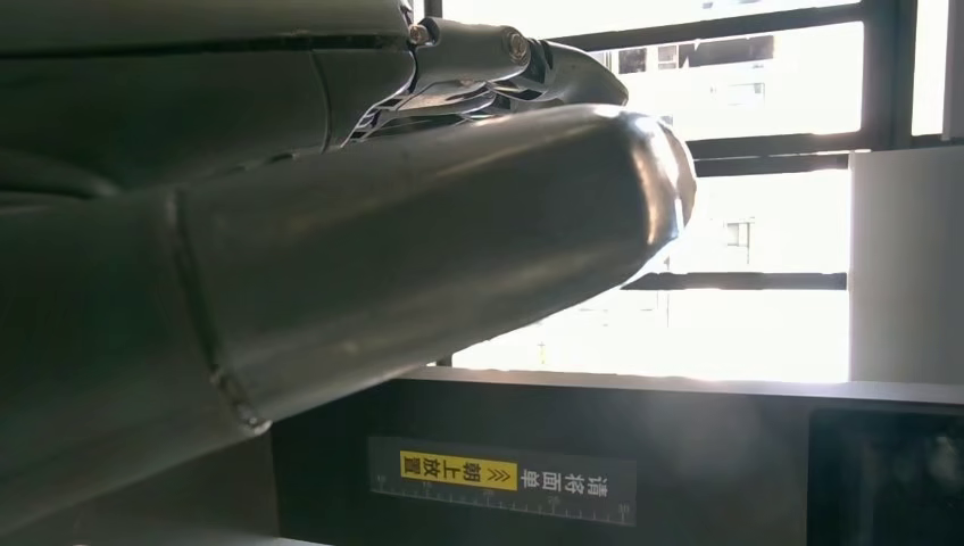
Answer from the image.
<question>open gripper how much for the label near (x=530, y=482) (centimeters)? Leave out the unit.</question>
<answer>4.7</answer>
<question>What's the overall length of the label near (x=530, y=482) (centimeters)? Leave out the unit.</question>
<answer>20.4</answer>
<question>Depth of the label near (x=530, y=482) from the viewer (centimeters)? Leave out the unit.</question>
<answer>35.8</answer>
